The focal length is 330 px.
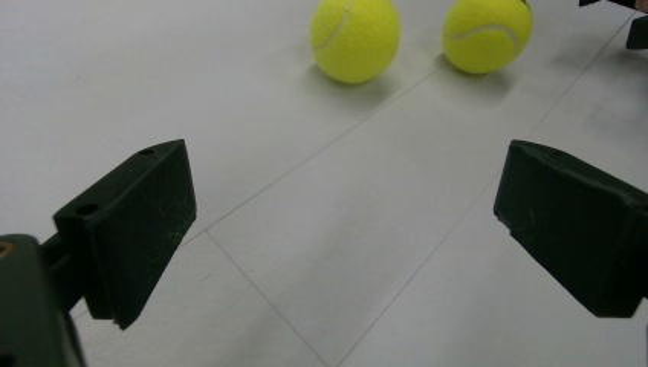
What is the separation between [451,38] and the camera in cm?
26.4

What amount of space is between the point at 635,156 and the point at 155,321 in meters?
0.33

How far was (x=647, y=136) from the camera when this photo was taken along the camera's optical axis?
264 millimetres

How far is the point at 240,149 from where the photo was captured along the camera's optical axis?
20.8cm

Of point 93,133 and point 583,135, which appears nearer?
point 93,133

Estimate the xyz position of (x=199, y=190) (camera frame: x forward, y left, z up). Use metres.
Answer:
(0.187, 0.070, -0.004)

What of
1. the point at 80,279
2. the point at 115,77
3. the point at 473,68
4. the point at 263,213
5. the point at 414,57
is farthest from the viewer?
the point at 414,57

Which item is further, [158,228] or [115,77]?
[115,77]

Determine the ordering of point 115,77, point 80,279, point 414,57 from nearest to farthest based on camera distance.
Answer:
point 80,279 < point 115,77 < point 414,57

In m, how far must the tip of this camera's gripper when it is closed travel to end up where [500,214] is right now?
0.05

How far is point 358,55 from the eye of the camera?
0.22m

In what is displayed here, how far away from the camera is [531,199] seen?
82mm

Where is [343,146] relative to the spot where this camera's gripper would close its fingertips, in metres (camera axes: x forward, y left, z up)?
(0.112, -0.008, 0.020)

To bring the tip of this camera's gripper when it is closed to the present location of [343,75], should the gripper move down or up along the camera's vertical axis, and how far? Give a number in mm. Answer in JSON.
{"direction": "up", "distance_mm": 73}

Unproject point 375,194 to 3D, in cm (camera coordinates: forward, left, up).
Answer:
(19.9, -3.1, -0.7)

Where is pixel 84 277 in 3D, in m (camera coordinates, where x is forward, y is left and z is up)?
(0.062, 0.045, -0.018)

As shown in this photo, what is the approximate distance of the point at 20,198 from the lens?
17.2cm

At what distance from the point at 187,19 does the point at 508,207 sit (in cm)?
30.9

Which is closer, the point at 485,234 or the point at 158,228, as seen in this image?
the point at 158,228

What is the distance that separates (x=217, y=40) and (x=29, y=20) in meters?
0.15

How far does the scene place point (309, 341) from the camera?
14.6 centimetres

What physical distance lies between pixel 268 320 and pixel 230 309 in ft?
0.06

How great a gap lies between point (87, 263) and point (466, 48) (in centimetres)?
27.8

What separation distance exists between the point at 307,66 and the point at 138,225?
0.744ft

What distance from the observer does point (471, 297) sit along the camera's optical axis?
16.7 cm

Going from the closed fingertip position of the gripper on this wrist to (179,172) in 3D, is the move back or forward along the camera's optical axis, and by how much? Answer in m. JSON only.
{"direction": "back", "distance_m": 0.020}

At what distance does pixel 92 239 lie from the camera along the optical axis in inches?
2.32
